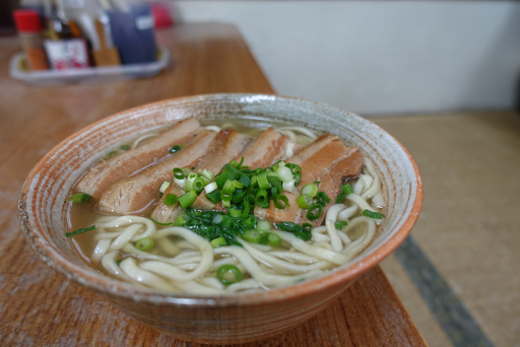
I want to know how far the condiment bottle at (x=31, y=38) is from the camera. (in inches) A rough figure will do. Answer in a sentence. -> The distance between the lens and the condiment bottle at (x=31, y=38) is 25 in.
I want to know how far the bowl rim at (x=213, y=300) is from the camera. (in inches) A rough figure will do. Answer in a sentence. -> The distance between the lens and the bowl rim at (x=213, y=300) is 8 in.
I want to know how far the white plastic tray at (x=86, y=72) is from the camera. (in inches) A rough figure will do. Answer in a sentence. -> The distance between the lens and the white plastic tray at (x=86, y=72) is 25 in.
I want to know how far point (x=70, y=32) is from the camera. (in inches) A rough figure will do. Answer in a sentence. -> The distance between the lens and point (x=70, y=32) is 25 in.
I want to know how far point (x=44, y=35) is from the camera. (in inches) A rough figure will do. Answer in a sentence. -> The distance between the lens and point (x=44, y=35) is 26 in.
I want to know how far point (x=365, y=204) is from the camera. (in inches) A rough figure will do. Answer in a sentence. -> The distance between the lens and point (x=365, y=204) is 13 in.
